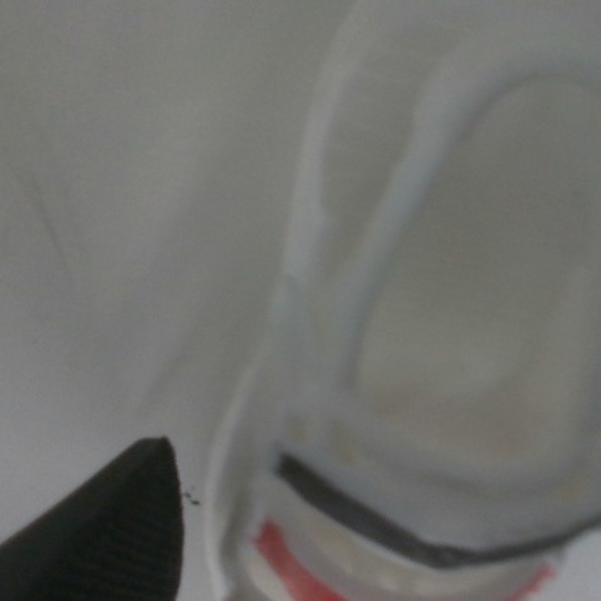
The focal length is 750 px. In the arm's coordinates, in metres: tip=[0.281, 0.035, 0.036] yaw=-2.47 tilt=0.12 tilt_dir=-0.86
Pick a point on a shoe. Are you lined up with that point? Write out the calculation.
Shoe: pixel (468, 318)
Where the gripper would land: (419, 416)
Gap right in the image ≈ 0.010 m
Gap up in the image ≈ 0.019 m
Image right, in the arm's axes = (cos(yaw), sin(yaw)) = (cos(-2.47), sin(-2.47)) = (-0.783, -0.622)
Image up, in the arm's axes = (-sin(yaw), cos(yaw)) = (0.622, -0.783)
Move = gap right * image right + gap up * image up = 0.010 * (-0.783, -0.622) + 0.019 * (0.622, -0.783) = (0.004, -0.021) m
Target = tip + move = (0.281, 0.035) + (0.004, -0.021) = (0.285, 0.014) m
Length of the move = sqrt(0.004^2 + (-0.021)^2) = 0.021 m
Lined up (within 0.02 m)? 0.021 >= 0.02, so no
